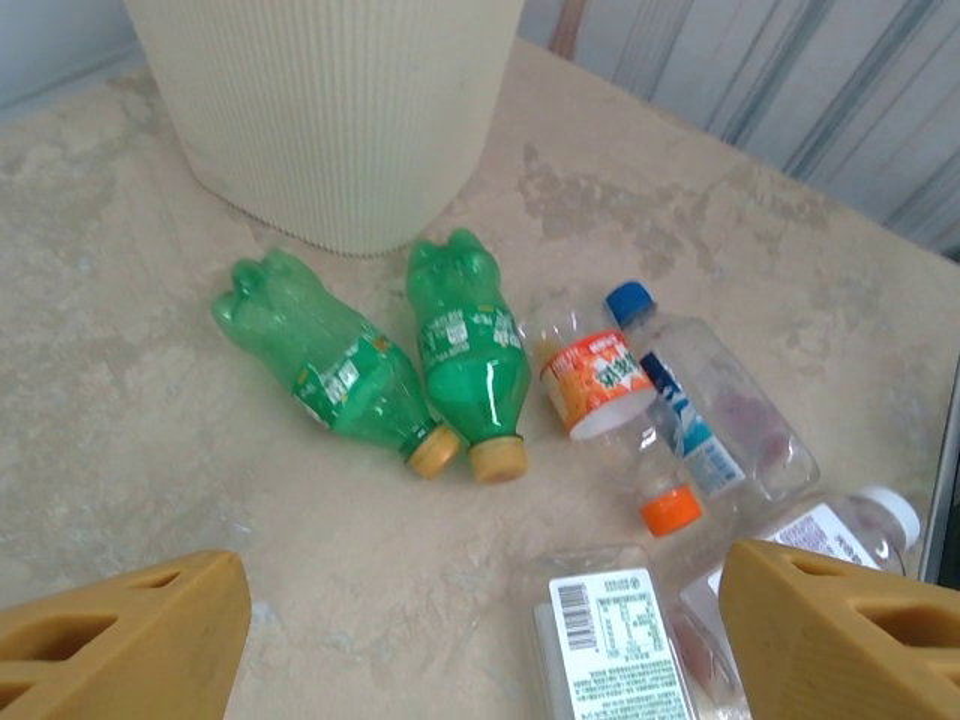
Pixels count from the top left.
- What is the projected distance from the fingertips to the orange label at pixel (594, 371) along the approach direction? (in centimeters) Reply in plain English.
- 22.6 cm or so.
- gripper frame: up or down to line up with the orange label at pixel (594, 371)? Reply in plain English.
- The gripper should go down.
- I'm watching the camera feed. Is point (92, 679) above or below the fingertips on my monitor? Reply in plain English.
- In the shot, point (92, 679) is below the fingertips.
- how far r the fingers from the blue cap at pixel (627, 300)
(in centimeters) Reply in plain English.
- I estimate 32.1 cm.
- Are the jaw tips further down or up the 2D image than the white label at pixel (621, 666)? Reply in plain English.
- The jaw tips are further up in the 2D image.
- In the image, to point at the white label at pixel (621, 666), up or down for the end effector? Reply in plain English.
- It's down.
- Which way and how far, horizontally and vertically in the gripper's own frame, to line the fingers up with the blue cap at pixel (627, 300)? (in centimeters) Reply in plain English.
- Shift 9.9 cm to the right and 6.6 cm down.
